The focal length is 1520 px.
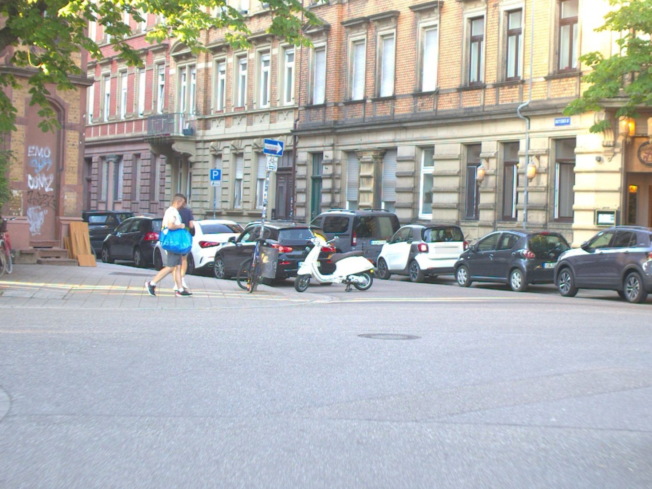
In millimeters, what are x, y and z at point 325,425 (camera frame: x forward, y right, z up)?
(10998, -8, -1304)

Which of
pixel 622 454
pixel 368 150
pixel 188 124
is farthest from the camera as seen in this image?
pixel 188 124

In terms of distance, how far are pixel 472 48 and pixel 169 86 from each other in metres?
26.7

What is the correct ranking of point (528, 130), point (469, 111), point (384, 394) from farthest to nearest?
point (469, 111) > point (528, 130) > point (384, 394)

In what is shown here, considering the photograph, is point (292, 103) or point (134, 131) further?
point (134, 131)

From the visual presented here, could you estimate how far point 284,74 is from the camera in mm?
57173

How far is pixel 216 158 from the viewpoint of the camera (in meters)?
62.9

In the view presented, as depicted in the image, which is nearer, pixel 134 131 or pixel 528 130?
pixel 528 130

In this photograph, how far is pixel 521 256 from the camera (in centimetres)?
3610

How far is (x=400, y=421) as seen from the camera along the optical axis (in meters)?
11.3

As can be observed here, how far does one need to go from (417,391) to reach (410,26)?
36037 mm

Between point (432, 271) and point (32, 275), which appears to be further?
point (432, 271)

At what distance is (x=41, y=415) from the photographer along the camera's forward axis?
36.6 ft

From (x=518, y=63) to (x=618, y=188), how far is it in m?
6.17

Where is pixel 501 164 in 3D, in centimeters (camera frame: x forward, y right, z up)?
(4315, 498, 225)

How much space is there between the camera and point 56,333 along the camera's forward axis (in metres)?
18.1

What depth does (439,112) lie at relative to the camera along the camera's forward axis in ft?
153

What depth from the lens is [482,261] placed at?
3758 centimetres

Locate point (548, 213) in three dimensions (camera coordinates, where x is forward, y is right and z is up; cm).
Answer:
(4071, 596, 83)

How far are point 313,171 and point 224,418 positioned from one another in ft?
142

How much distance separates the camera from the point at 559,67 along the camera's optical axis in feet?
133

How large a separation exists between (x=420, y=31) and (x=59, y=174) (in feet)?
49.5

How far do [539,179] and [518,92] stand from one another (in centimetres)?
272
